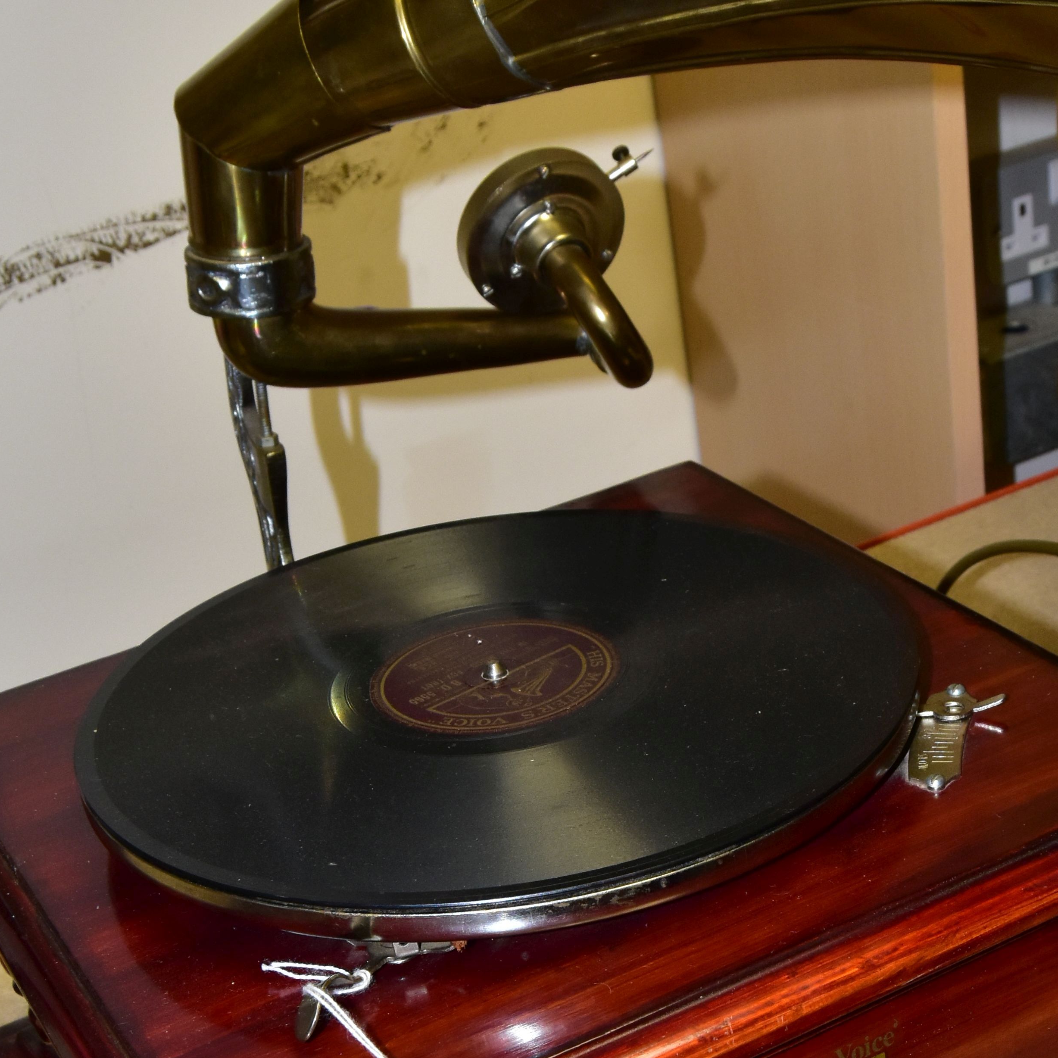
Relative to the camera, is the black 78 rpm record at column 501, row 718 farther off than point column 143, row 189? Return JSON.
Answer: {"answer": false}
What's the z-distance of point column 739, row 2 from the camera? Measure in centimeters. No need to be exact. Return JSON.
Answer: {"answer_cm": 78}
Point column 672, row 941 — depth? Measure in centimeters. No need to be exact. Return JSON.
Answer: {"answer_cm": 77}
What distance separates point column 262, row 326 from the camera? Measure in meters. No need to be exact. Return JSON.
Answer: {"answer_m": 0.92}
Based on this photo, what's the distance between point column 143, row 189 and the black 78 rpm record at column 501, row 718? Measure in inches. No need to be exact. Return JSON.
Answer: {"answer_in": 25}
